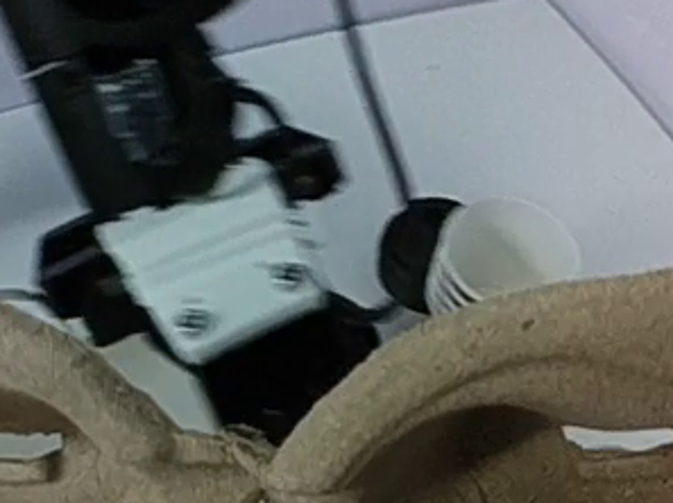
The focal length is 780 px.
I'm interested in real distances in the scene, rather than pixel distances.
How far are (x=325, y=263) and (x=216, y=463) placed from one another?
0.546 meters

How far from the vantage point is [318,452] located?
93 mm

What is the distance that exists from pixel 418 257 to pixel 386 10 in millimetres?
394

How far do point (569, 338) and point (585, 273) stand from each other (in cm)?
57.8

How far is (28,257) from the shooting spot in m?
0.635

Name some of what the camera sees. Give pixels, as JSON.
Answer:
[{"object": "carrier", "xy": [640, 458]}]

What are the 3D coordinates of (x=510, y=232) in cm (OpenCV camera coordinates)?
(11.4, -1.2, 50.1)

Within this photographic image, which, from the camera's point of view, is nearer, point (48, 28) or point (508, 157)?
point (48, 28)

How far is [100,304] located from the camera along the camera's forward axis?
0.247 metres

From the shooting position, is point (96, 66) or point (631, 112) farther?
point (631, 112)

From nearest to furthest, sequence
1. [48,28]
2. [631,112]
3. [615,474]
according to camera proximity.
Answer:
[615,474]
[48,28]
[631,112]

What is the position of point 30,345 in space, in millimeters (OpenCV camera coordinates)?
(-38, 12, 91)

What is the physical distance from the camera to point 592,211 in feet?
2.240

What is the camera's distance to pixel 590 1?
802mm

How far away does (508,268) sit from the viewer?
485mm

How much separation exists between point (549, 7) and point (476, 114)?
22.5 centimetres

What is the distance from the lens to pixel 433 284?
472 mm

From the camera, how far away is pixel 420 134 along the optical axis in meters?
0.735
